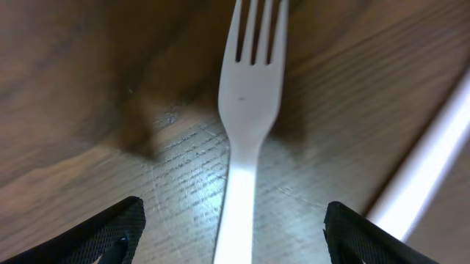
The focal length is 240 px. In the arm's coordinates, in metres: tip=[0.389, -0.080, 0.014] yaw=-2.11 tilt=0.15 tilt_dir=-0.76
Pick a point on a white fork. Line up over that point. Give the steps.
White fork: pixel (250, 89)
Where the gripper would land: (231, 186)
Offset right in the image: about 0.008 m
Offset up in the image: about 0.048 m
Image right, in the arm's axes = (cos(yaw), sin(yaw)) = (cos(-2.11), sin(-2.11)) = (-0.513, -0.858)
Image up, in the arm's axes = (-sin(yaw), cos(yaw)) = (0.858, -0.513)
Move = offset right * image right + offset up * image up = 0.008 * (-0.513, -0.858) + 0.048 * (0.858, -0.513) = (0.037, -0.031) m
Target = tip + move = (0.389, -0.080) + (0.037, -0.031) = (0.426, -0.111) m
Length of the move = sqrt(0.037^2 + (-0.031)^2) = 0.048 m
Lined up already (within 0.02 m)? 0.048 >= 0.02, so no
